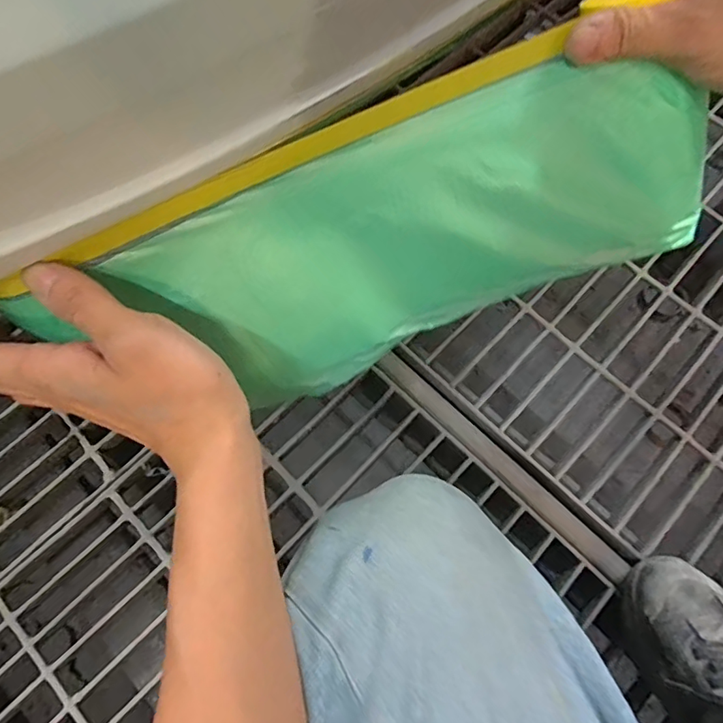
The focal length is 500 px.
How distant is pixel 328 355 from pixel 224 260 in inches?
3.60

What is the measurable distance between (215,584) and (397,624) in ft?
0.307

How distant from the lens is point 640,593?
516 millimetres

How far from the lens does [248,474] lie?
9.68 inches

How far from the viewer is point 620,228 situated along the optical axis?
337 mm

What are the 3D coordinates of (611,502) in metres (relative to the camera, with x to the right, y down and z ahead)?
(0.416, 0.235, 0.863)

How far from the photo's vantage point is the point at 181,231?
255 mm

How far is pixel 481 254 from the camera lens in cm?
32.0

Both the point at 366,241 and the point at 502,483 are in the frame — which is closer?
the point at 366,241

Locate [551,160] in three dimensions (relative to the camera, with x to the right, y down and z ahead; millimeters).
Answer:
(115, -122, 306)

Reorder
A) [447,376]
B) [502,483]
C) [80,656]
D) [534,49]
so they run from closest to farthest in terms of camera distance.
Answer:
[534,49]
[502,483]
[447,376]
[80,656]

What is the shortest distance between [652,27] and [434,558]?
29.7cm

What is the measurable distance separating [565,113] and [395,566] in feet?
0.889

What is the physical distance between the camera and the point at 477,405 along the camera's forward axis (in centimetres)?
62.7

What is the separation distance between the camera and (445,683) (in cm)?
24.2

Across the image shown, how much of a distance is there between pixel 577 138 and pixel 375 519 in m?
0.254

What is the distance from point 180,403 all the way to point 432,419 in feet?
1.358

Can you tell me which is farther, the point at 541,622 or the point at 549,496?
the point at 549,496

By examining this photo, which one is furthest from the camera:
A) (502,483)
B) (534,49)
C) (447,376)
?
(447,376)

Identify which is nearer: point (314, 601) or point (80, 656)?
point (314, 601)

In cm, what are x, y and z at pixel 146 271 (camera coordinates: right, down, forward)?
(-11.3, -4.8, 25.9)

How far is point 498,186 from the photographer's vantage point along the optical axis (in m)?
0.299

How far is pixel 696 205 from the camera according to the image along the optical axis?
0.342m
